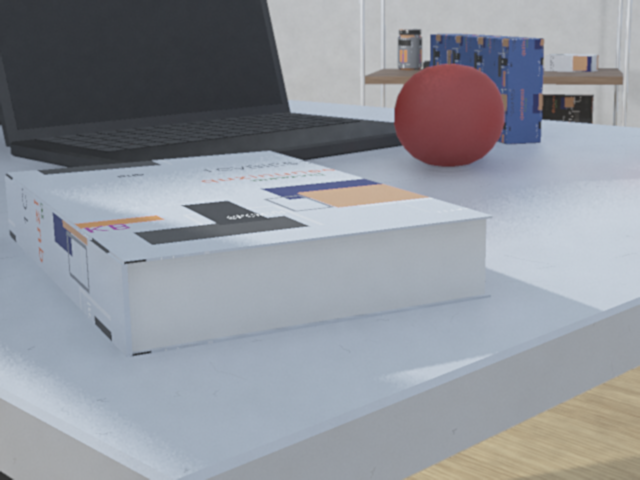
By how much does the camera's distance to the laptop at pixel column 156, row 85 exceed its distance to the book at pixel column 239, row 246, in cm? Reply in plain English.
=> Compared with the book at pixel column 239, row 246, the laptop at pixel column 156, row 85 is farther from the lens by 56.8 centimeters.
Am I right that the point at column 451, row 286 is closer to the camera than the point at column 180, row 34, or not? True or false?
=> True
Depth reading at the point at column 245, row 228, in cm? Reply in plain English.
=> Judging by eye, the point at column 245, row 228 is 39.0 centimeters from the camera.
distance camera the point at column 55, row 383
In cm, please. Reply in plain English.
=> Along the camera's viewing axis, the point at column 55, row 383 is 32.6 centimeters out.
